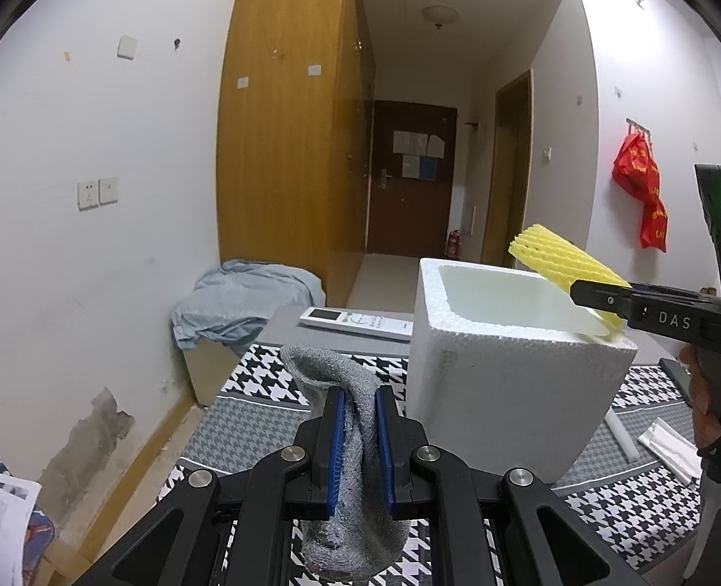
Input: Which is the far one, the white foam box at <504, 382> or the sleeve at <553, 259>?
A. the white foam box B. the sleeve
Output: B
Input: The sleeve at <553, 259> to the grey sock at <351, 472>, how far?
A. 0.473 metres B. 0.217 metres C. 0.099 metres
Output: B
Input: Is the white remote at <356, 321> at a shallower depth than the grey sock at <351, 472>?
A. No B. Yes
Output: A
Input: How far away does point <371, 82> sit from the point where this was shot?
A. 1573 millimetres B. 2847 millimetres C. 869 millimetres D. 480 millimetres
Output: B
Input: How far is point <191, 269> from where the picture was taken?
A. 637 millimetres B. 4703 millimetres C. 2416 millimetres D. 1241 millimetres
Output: D
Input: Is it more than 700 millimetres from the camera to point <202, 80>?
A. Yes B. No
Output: A
